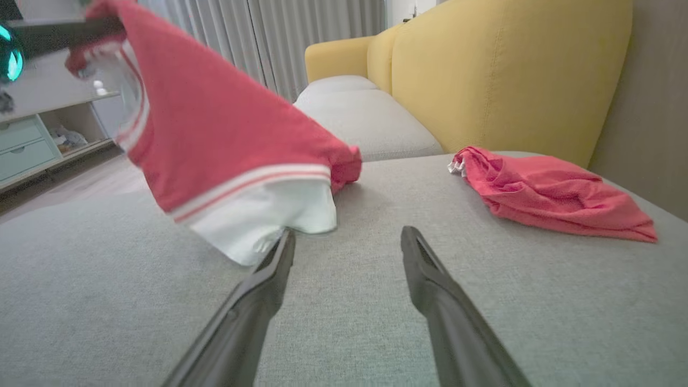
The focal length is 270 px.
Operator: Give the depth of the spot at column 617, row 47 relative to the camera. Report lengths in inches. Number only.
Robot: 19.3
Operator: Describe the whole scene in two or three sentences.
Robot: Two dark gripper fingers point over a grey cushioned surface, where a red garment with white trim is being held up on the left and a crumpled red one lies on the right. Behind them is a sofa with a yellow back and pale grey seats. Grey curtains and a cabinet with drawers are visible in the background.
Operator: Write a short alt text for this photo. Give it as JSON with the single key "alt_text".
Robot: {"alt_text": "A robot gripper lifts a red and white garment from a grey sofa while another red garment lies crumpled to the right."}
